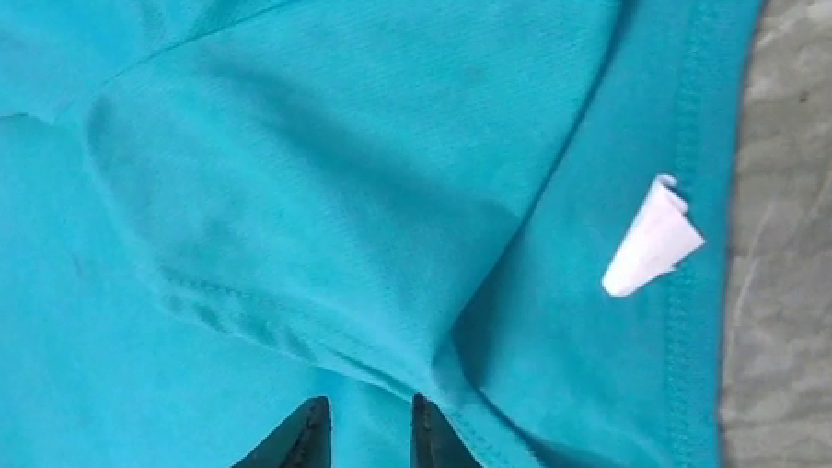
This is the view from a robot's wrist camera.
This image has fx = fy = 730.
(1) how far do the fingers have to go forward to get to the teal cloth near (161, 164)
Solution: 0.099 m
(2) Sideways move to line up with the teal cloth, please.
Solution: 0.067 m to the left
